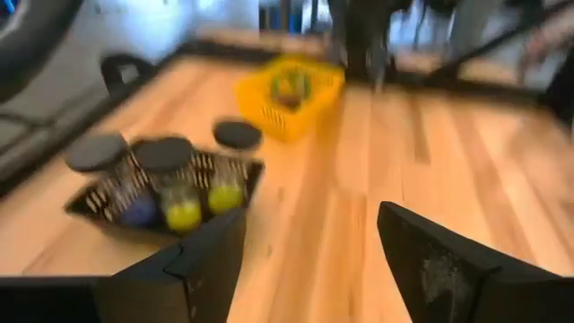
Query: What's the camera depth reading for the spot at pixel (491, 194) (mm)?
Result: approx. 369mm
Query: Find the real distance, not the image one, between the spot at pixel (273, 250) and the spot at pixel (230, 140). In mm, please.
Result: approx. 121mm
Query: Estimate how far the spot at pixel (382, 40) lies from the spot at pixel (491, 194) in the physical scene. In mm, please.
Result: approx. 316mm
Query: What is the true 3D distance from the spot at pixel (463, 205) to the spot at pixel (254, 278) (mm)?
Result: approx. 265mm
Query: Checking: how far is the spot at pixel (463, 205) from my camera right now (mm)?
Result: approx. 352mm
